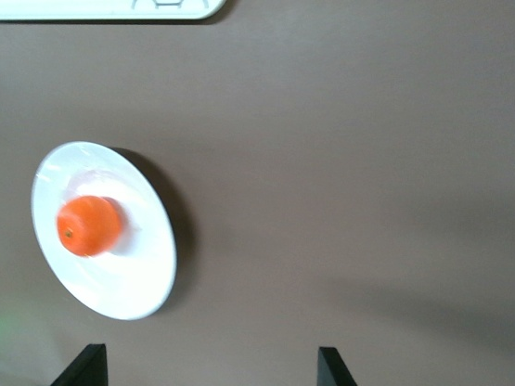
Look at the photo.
- the orange - width: 7.2 cm.
- which farther the white plate @ (123, 282) vs the orange: The white plate.
